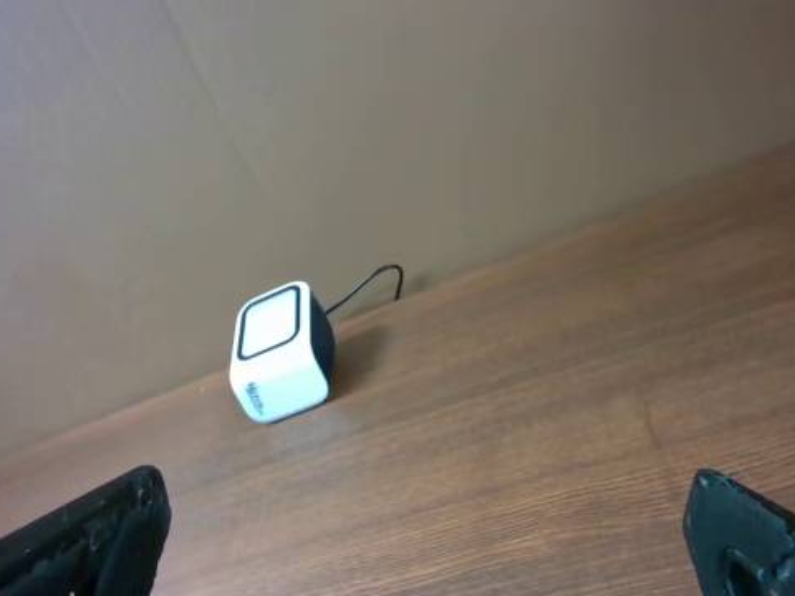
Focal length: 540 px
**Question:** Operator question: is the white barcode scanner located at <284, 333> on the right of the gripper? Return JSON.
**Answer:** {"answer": false}

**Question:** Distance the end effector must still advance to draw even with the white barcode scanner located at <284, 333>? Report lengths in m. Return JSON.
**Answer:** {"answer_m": 0.385}

